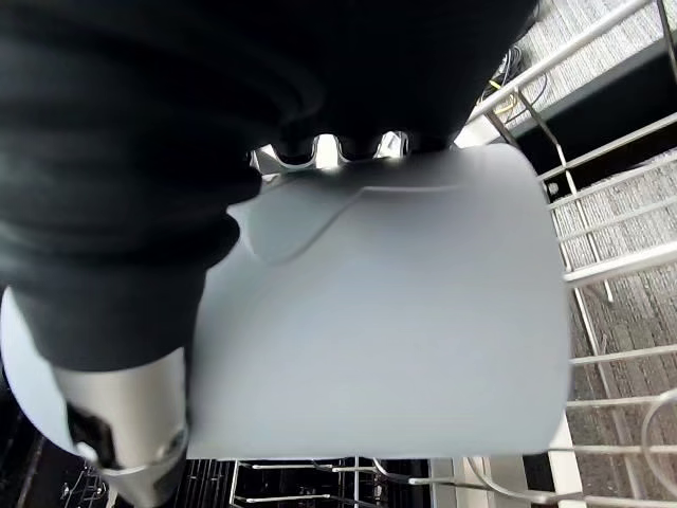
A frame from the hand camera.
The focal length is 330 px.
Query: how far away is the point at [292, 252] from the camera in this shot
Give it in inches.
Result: 3.6 inches
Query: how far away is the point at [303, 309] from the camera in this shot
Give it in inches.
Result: 3.5 inches
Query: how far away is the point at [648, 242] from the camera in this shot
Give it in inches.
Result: 20.9 inches
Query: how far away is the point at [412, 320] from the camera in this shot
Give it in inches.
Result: 3.4 inches
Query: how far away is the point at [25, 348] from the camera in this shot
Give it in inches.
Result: 3.5 inches
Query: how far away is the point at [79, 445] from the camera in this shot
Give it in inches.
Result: 2.7 inches
